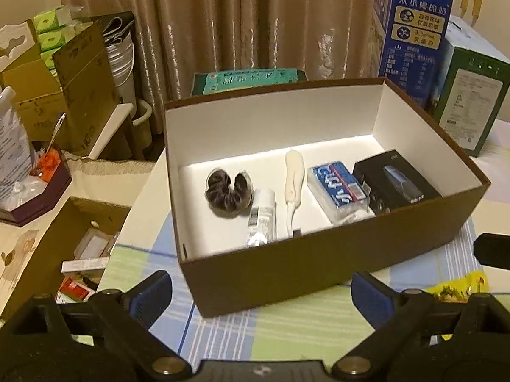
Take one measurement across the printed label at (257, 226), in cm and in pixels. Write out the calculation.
True size ≈ 3.0 cm
Edge pixels: (247, 226), (273, 226)
Size in the image = 273 − 247 = 26 px
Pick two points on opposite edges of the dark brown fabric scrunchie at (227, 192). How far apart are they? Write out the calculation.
True size ≈ 5.9 cm
Edge pixels: (205, 190), (253, 196)
Size in the image = √((253 − 205)² + (196 − 190)²) = 48 px
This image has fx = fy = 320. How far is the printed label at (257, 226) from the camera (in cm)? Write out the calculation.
Distance = focal length × true size / size in the image = 320 × 3.0 / 26 = 36.9 cm
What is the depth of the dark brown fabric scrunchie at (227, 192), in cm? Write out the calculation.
Distance = focal length × true size / size in the image = 320 × 5.9 / 48 = 39.3 cm
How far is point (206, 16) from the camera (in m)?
1.26
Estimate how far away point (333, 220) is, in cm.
38.5
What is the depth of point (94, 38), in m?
0.95
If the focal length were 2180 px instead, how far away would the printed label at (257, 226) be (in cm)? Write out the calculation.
Distance = focal length × true size / size in the image = 2180 × 3.0 / 26 = 251.5 cm
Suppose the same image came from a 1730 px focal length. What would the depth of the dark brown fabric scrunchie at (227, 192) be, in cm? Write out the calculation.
Distance = focal length × true size / size in the image = 1730 × 5.9 / 48 = 212.6 cm
